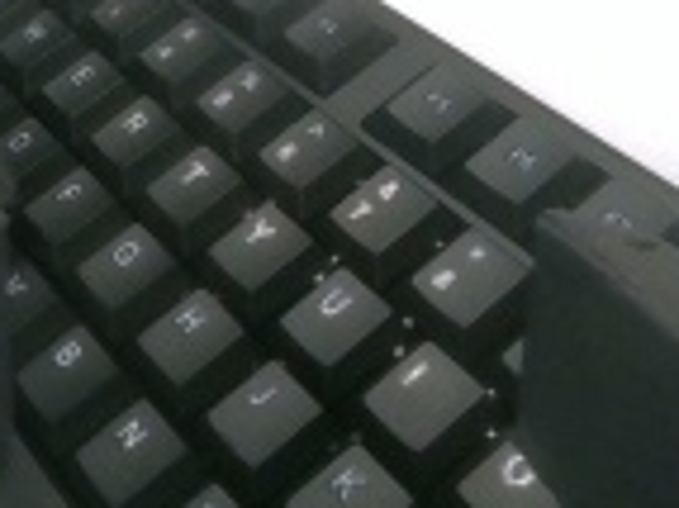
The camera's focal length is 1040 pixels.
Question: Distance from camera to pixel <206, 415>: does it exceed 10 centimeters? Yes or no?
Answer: Yes

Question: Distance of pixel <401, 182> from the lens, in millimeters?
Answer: Approx. 177 millimeters

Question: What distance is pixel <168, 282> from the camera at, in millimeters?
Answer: Approx. 173 millimeters

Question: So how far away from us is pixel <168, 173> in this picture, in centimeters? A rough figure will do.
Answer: Approx. 18 centimeters

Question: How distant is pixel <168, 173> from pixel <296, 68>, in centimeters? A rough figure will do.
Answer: Approx. 3 centimeters

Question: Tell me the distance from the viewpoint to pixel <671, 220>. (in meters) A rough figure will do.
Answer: Approx. 0.17 meters

